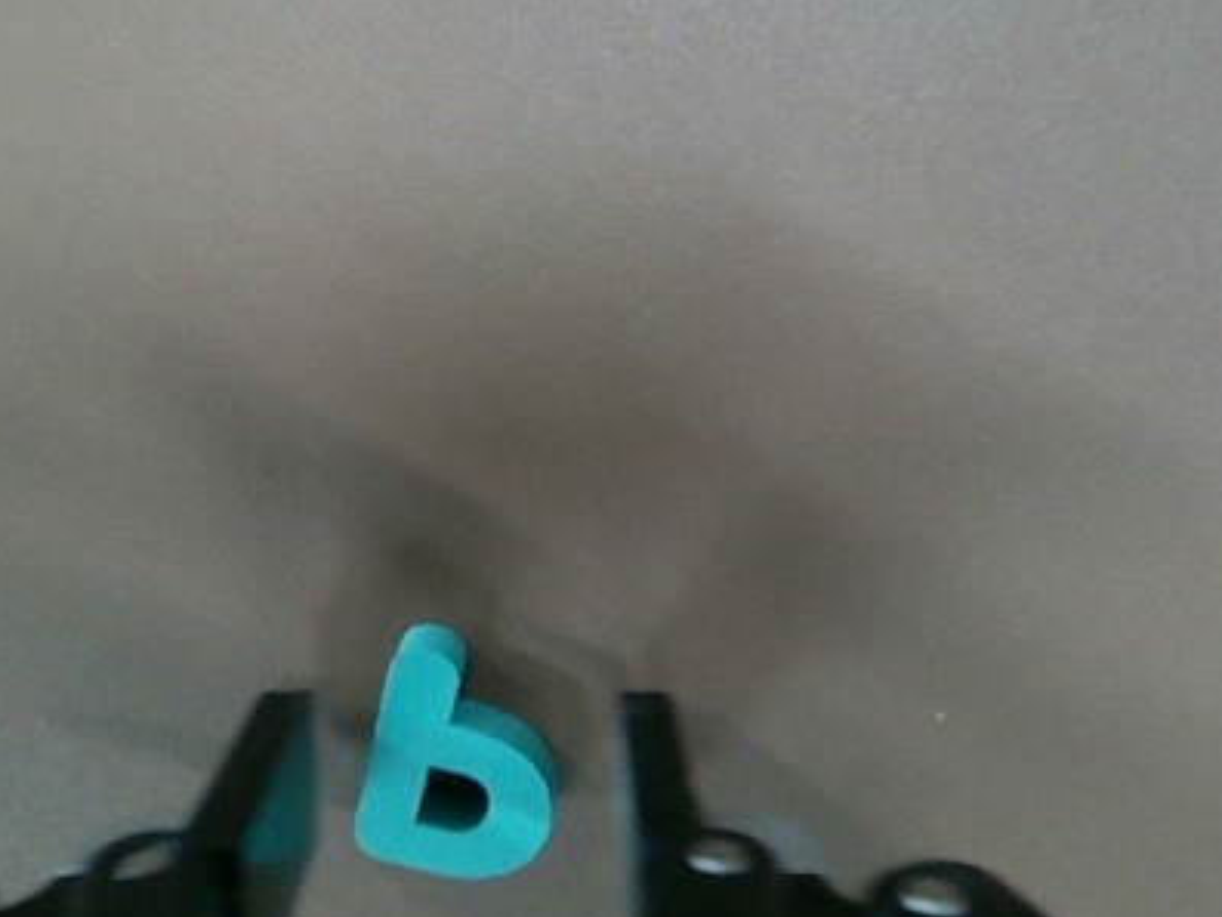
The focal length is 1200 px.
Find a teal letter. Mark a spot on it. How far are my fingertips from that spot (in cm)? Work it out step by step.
Where the fingertips would meet: pixel (462, 759), depth: about 16.4 cm
Teal letter: pixel (455, 801), depth: about 16.3 cm
Ahead = object depth - fingertip depth = 16.3 - 16.4 = -0.1 cm
Right of the fingertips: about -0.1 cm
Down from the fingertips: about 0.5 cm
Distance = sqrt(ahead^2 + right^2 + down^2) = sqrt((-0.1)^2 + (-0.1)^2 + 0.5^2) = 0.5 cm
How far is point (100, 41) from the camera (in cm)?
14.4
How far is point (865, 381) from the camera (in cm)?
14.9
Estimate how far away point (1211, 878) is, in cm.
16.1
